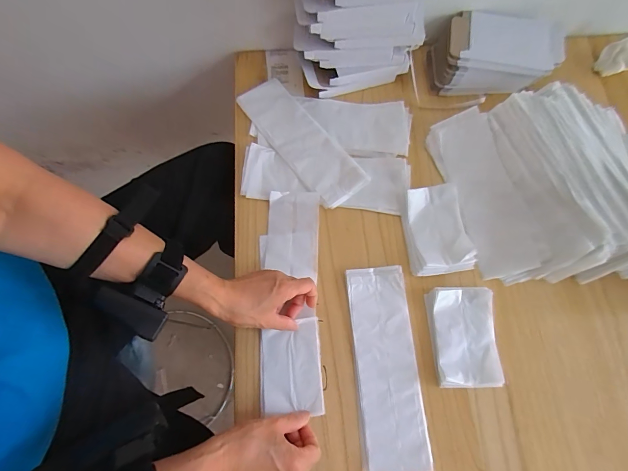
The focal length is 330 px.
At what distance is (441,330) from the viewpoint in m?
0.43

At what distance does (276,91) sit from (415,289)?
15.55 inches

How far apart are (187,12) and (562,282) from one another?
0.72 metres

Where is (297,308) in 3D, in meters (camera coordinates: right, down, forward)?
(-0.022, 0.100, 0.443)

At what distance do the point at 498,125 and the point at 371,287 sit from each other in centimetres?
30.6

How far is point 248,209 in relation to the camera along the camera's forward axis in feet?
1.67

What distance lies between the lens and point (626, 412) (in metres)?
0.38

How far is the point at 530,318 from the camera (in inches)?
17.13

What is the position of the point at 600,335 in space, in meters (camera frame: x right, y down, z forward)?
(0.387, 0.135, 0.418)

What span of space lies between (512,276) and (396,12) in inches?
15.77

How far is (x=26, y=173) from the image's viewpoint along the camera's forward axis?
282 mm

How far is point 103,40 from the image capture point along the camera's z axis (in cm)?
65.4

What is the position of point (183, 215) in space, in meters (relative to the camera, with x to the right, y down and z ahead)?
(-0.248, -0.036, 0.646)

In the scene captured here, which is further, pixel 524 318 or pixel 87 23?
pixel 87 23

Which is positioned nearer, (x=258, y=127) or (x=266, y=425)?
(x=266, y=425)

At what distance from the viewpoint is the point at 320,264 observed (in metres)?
0.48

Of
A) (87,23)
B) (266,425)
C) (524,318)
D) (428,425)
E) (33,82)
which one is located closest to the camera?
(266,425)

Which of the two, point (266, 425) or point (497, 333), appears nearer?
point (266, 425)

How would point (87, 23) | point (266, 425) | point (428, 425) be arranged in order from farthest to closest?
point (87, 23), point (428, 425), point (266, 425)

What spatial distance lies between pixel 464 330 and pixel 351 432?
0.20 meters

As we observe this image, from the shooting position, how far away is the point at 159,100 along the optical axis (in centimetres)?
75.1

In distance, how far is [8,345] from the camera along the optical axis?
32.7cm

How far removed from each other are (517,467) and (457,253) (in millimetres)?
275
